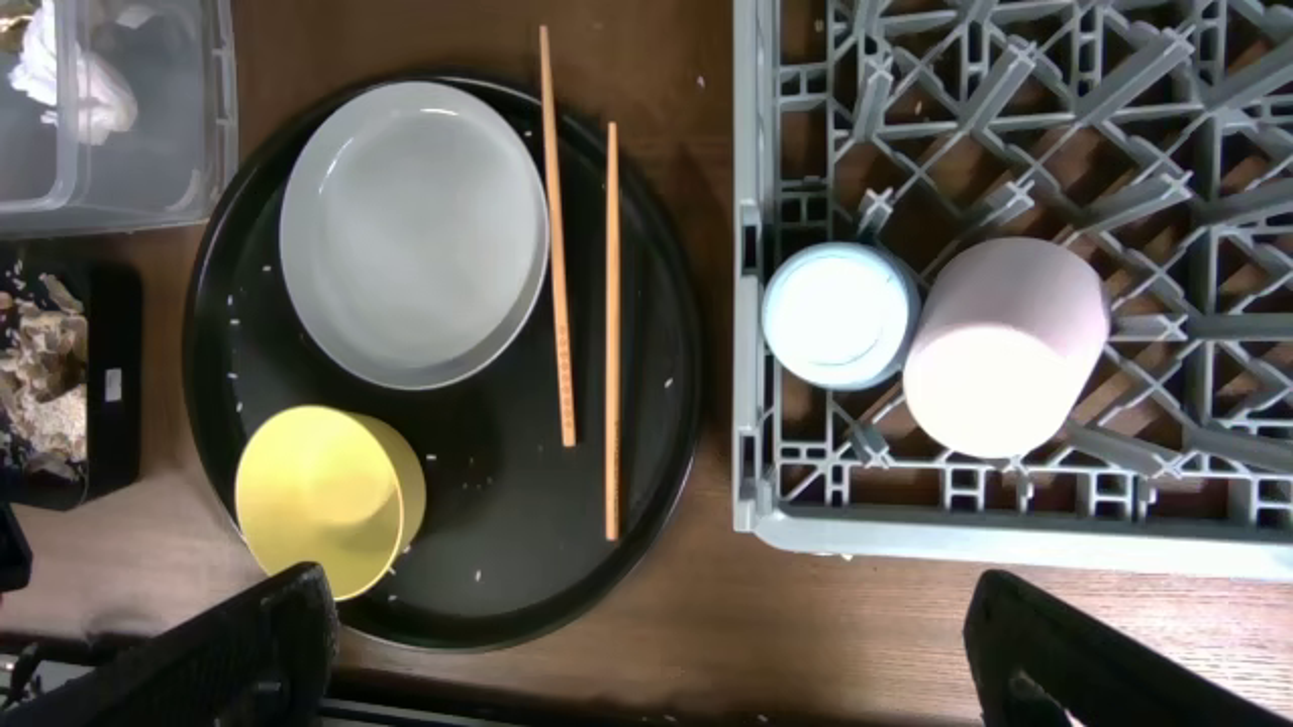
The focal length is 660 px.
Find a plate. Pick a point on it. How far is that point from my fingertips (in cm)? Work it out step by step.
Where the fingertips would meet: at (639, 602), depth ≈ 9.5 cm
Plate: at (415, 209), depth ≈ 42.2 cm
Forward = object depth − fingertip depth = 42.2 − 9.5 = 32.7 cm
Right of the fingertips ≈ -14.5 cm
Down from the fingertips ≈ -13.3 cm
Straight-line distance = √(forward² + right² + down²) = √(32.7² + (-14.5)² + (-13.3)²) = 38.2 cm
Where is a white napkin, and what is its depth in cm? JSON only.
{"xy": [110, 110], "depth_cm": 37.9}
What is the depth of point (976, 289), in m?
0.256
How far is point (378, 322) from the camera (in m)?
0.430
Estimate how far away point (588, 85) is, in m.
0.398
